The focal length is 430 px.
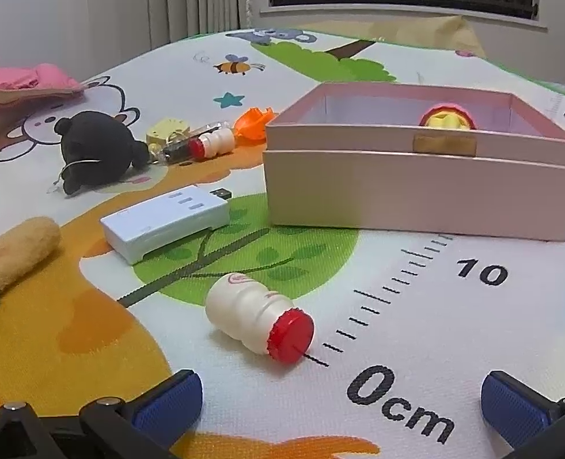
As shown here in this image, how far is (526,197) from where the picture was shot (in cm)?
22.7

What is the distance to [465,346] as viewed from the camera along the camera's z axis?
0.161 metres

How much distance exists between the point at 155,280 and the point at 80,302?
0.045 meters

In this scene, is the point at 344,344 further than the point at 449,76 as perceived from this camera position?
No

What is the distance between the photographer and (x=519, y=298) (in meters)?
0.186

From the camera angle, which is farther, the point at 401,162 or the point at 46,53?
the point at 46,53

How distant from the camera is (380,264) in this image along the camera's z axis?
22.8 cm

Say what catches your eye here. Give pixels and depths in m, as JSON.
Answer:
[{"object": "pink box", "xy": [420, 189], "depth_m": 0.245}]

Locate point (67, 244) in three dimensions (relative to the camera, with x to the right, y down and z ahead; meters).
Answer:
(-0.155, 0.007, 0.282)

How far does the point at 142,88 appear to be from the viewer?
2.080 ft

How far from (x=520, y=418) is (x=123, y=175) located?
400 mm

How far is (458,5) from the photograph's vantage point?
73.47 inches

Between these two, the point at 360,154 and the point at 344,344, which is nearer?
the point at 344,344

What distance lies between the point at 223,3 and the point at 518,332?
2136 mm

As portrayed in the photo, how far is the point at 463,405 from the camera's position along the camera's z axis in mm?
133

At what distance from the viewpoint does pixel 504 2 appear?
1.790 metres

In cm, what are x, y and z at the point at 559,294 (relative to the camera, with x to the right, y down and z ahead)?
(14.1, 3.1, 18.5)

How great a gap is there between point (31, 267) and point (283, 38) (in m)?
0.679
